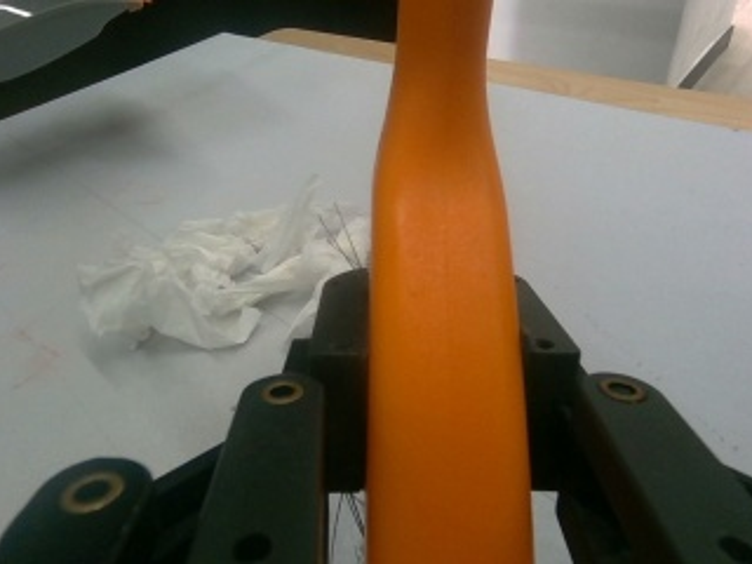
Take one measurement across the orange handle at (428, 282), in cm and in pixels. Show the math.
Physical size ≈ 2.2 cm
Endpoints: (372, 282), (513, 282)
Apparent size = 513 - 372 = 141 px
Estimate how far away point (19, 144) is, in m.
0.468
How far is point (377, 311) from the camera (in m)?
0.081
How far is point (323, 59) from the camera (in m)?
0.532
